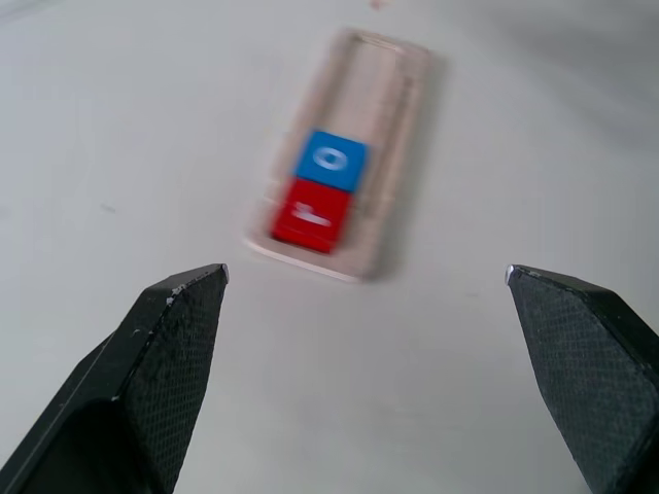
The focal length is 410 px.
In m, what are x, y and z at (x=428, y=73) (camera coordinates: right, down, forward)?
(0.062, -0.109, 0.254)

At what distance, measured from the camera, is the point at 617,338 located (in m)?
0.06

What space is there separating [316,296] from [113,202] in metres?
0.10

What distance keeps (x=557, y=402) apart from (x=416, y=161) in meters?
0.16

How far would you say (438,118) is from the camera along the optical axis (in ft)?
0.78

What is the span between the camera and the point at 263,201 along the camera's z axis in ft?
0.65

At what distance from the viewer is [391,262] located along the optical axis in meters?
0.19

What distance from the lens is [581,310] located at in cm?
7.3

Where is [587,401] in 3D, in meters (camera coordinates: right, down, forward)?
(0.045, 0.027, 0.071)

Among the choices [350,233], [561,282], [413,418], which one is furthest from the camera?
[350,233]

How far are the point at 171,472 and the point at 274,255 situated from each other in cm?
12.3

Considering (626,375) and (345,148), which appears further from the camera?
(345,148)

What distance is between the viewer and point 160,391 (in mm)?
65

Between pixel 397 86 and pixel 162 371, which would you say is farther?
pixel 397 86

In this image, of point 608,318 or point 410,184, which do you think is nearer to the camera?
point 608,318

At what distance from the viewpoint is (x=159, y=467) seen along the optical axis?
65mm

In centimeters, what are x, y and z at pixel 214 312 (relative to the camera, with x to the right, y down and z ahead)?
(-2.6, 1.5, 9.2)

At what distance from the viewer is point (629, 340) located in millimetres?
63

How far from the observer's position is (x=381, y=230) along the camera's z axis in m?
0.20

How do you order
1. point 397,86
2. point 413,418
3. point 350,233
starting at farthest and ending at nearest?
1. point 397,86
2. point 350,233
3. point 413,418

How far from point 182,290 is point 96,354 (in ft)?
0.06
